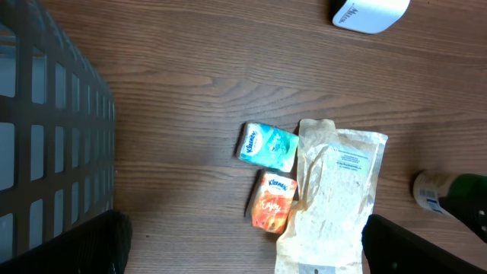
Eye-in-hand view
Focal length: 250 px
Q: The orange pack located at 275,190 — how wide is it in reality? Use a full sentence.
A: A gripper closing on the orange pack located at 275,190 needs an opening of about 54 millimeters.
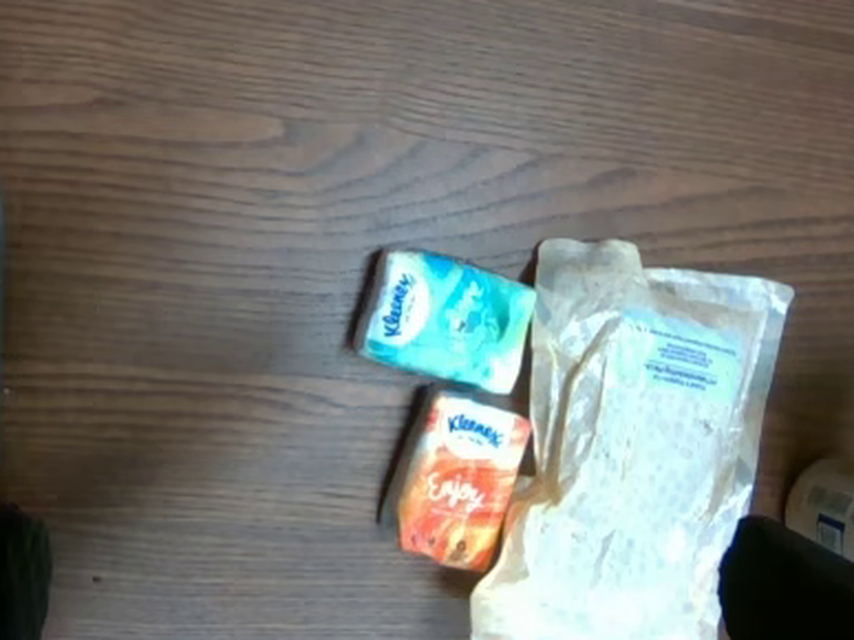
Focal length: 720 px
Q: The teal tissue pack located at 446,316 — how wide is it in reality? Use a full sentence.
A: A gripper closing on the teal tissue pack located at 446,316 needs an opening of about 53 millimeters.
